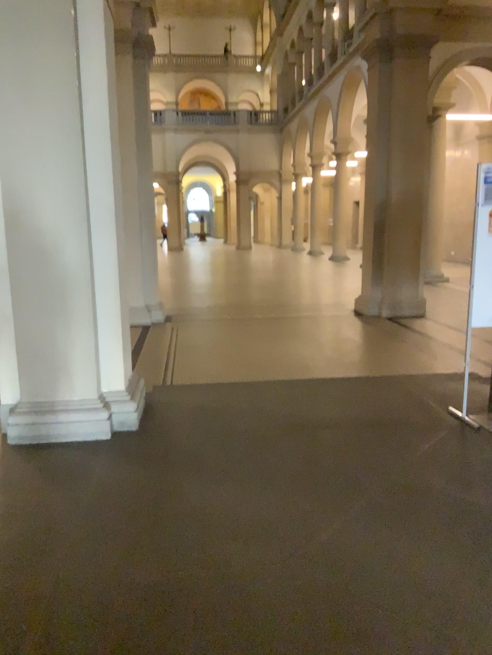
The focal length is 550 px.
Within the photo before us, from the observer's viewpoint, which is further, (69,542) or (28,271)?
(28,271)

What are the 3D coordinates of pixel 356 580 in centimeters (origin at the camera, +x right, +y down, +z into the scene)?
(48, 113, 236)

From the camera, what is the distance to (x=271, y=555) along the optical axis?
101 inches

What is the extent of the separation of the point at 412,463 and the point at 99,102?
327 centimetres

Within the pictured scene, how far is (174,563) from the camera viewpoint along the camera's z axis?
8.23ft

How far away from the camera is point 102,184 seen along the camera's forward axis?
391 centimetres

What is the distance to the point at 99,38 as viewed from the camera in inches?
151

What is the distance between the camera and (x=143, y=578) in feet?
7.87

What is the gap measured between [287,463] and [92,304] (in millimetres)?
1811

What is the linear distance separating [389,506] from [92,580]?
1.58 meters

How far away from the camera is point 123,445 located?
12.6 feet

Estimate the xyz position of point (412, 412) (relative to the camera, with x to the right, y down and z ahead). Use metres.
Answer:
(1.36, 0.74, 4.43)

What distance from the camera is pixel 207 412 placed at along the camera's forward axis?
450 centimetres

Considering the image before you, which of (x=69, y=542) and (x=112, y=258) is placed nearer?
(x=69, y=542)

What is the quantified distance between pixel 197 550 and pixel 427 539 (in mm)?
1120

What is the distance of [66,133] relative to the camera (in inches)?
147

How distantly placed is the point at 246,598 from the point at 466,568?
1.00m

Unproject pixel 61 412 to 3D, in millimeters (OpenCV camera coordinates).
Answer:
(-1357, 679, 4035)

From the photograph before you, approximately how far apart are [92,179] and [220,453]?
2113 millimetres

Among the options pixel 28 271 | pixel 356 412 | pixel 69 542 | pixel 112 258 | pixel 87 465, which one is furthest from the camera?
pixel 356 412

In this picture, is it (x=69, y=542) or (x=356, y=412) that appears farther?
(x=356, y=412)

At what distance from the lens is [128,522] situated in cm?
285

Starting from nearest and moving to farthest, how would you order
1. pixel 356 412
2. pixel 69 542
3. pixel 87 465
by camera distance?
pixel 69 542 → pixel 87 465 → pixel 356 412
